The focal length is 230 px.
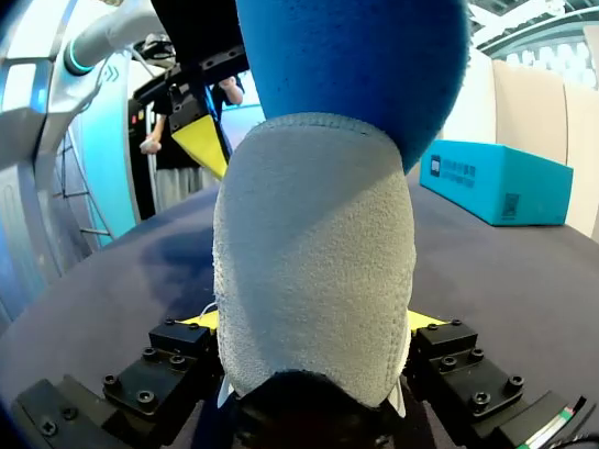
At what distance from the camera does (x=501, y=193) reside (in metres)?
0.275

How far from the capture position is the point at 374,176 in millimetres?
59

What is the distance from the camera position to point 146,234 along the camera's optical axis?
317 millimetres

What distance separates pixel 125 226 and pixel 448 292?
2685 mm

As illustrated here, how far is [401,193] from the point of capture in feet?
0.208

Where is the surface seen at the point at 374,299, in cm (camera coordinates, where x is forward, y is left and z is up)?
(5.6, -1.9, -2.0)

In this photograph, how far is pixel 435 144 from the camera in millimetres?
498

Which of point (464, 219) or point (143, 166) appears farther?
point (143, 166)

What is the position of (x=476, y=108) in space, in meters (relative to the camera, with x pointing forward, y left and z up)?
(1.284, -1.410, 0.955)

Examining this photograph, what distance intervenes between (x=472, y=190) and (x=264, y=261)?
1.518 feet

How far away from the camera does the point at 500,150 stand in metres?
0.258

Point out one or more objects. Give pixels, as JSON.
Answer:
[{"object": "white mesh sneaker", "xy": [314, 250]}]

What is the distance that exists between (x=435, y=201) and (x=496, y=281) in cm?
31.3

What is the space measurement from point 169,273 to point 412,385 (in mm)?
232

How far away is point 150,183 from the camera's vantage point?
2133 millimetres

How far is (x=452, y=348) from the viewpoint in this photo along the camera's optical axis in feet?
0.204

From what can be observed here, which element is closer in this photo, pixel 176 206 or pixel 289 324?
pixel 289 324

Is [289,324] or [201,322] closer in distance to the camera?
[289,324]
